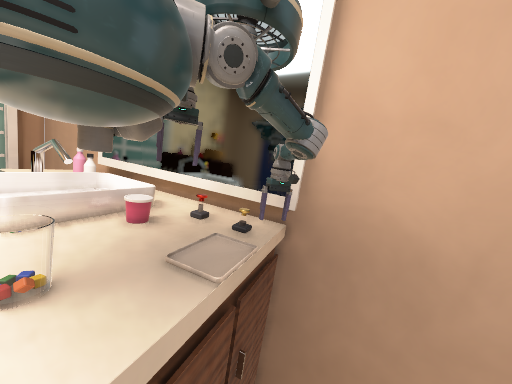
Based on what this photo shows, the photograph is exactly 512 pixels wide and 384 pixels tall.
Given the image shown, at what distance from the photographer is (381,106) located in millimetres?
768

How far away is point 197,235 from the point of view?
677 mm

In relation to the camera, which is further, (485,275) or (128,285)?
(485,275)

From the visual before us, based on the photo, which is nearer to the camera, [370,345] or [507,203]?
[507,203]

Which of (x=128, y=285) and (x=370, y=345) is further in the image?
(x=370, y=345)

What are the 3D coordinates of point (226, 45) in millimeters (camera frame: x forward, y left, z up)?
(299, 43, 212)

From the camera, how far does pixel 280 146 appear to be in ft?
2.24

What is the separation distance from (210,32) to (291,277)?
37.11 inches

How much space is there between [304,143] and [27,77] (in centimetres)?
40.6

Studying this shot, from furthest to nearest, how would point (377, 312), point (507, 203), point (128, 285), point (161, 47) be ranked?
1. point (377, 312)
2. point (507, 203)
3. point (128, 285)
4. point (161, 47)

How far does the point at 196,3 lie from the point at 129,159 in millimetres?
1144

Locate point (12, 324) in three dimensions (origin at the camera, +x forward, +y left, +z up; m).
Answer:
(0.283, 0.334, -0.182)

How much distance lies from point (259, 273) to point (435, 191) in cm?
68.7

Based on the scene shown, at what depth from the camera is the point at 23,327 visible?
0.923 ft

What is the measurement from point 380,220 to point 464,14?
0.72 m

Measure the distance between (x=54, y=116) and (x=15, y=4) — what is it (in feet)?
0.40

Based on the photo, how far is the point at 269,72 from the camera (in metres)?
0.35

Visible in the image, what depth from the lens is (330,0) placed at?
2.417ft

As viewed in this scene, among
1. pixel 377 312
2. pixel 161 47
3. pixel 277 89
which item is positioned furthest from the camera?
pixel 377 312

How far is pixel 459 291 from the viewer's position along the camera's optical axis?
72.3 cm

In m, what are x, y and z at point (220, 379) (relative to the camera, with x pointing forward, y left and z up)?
(0.571, 0.098, -0.519)

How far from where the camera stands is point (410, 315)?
786mm

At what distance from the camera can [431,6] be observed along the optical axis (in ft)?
2.27
